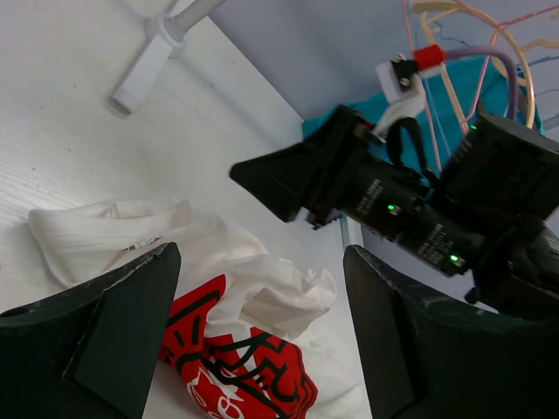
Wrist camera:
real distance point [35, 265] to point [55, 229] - 37 millimetres
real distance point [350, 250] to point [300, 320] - 308 millimetres
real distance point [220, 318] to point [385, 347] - 247 millimetres
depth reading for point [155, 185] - 423 millimetres
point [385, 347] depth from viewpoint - 95 millimetres
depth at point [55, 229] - 309 millimetres
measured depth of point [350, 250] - 138 millimetres
